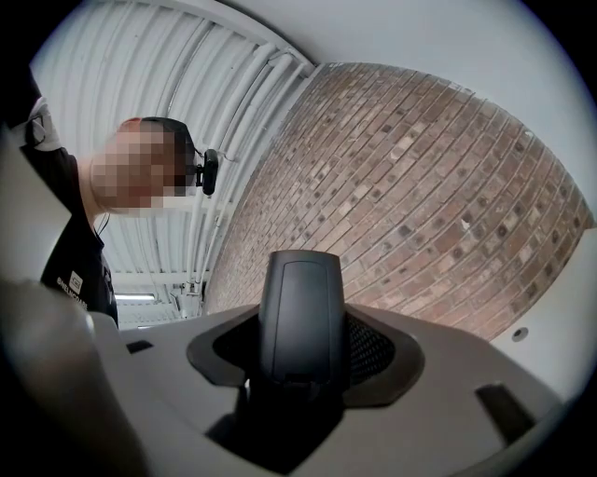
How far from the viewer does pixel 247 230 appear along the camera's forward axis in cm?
128.4

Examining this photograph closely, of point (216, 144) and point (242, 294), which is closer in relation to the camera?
point (216, 144)

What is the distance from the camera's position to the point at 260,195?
1154 millimetres

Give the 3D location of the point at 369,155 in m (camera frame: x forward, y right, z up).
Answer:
(0.528, 0.297, 0.356)

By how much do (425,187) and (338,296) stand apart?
540 millimetres

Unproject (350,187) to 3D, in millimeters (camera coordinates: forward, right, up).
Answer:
(592, 217, 220)

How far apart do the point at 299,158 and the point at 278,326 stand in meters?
0.938

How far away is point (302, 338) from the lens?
3.18 inches

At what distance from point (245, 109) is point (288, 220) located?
1110 millimetres

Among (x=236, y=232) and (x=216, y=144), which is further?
(x=236, y=232)

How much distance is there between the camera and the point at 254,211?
1217 mm

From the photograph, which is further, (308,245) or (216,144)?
(216,144)

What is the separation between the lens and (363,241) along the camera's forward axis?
1.777ft

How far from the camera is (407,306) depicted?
0.404 meters

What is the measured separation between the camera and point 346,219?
23.62 inches

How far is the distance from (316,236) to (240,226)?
1.021 meters

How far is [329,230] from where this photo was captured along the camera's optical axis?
2.162ft
